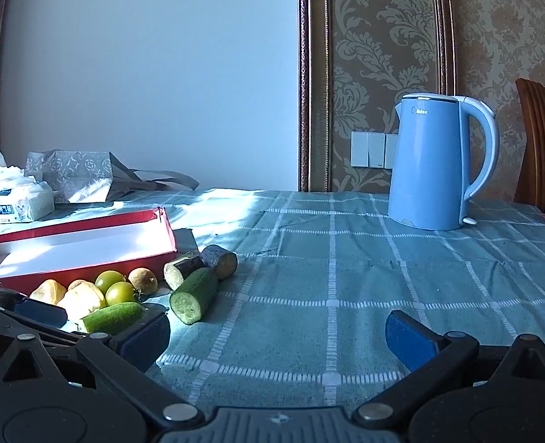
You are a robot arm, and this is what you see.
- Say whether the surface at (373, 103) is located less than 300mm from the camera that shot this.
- No
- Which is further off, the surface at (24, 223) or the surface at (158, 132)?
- The surface at (158, 132)
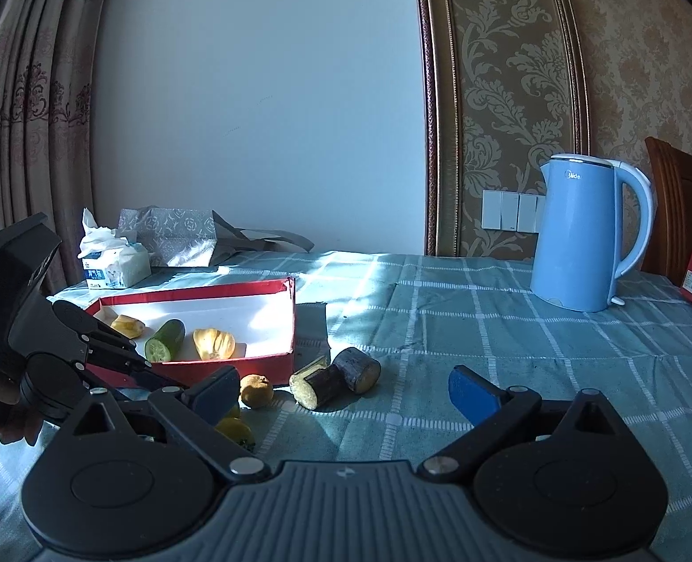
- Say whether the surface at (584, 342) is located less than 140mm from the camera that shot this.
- No
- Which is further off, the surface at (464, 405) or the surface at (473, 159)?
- The surface at (473, 159)
